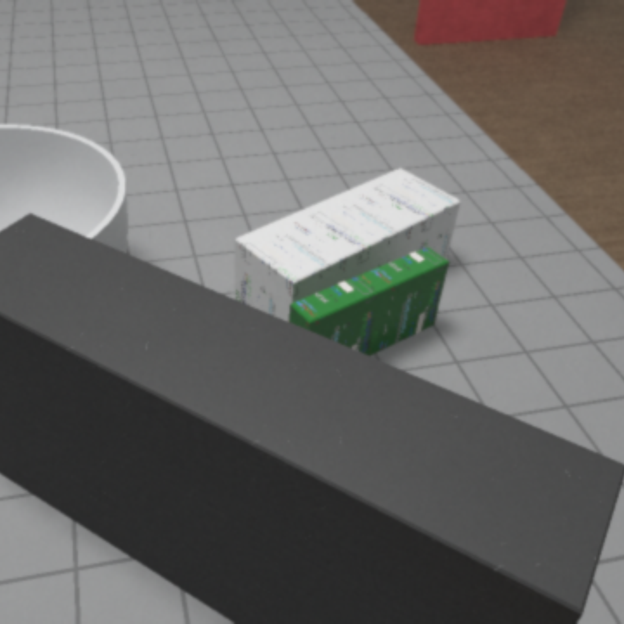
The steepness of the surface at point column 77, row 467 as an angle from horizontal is 90°.
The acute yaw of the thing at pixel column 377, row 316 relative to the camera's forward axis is 49°.
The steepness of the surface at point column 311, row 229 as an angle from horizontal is 0°.
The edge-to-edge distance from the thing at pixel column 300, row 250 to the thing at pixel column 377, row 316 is 1.4 cm.
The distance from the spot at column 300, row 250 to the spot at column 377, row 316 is 5.7 cm.
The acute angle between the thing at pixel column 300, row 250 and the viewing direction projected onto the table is 45°.
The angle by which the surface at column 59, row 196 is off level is 77°.
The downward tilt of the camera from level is 40°.
